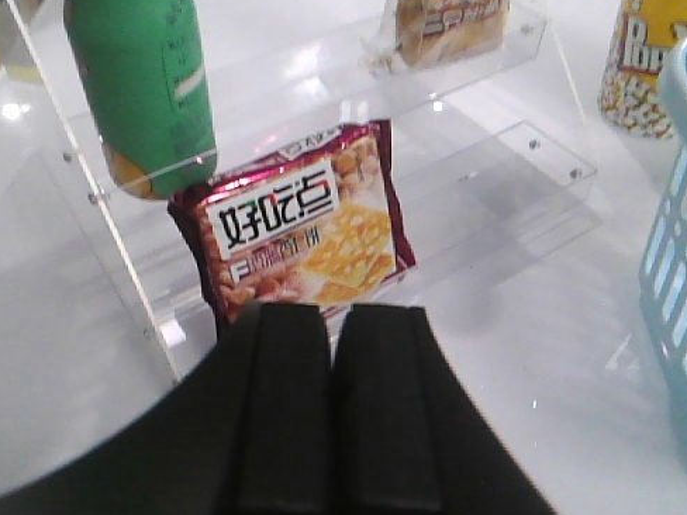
Subtracting the depth of the spot at (576, 450) from that of the spot at (551, 272) gives 8.8 centimeters.
The straight-line distance between the spot at (27, 213) and the spot at (528, 424) is 40.0 centimeters.
The distance between the camera and the spot at (637, 217) comes out to 54.4 centimeters.
